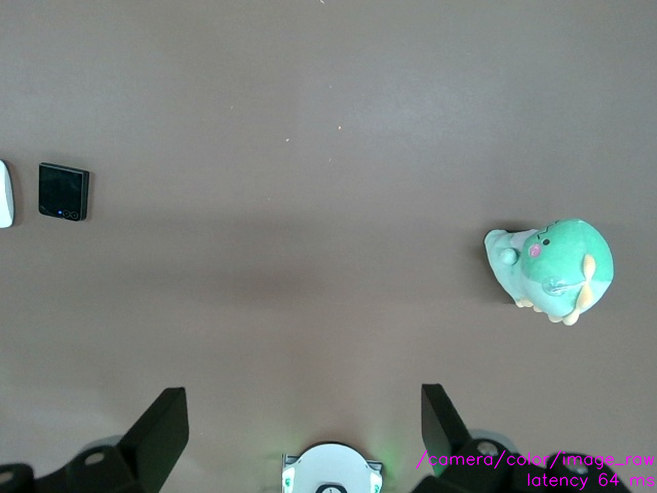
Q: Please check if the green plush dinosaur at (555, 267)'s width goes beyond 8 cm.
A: yes
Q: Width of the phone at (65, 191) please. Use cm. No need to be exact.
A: roughly 8 cm
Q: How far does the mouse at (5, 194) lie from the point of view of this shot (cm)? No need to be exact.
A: roughly 64 cm
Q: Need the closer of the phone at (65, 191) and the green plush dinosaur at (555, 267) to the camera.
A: the green plush dinosaur
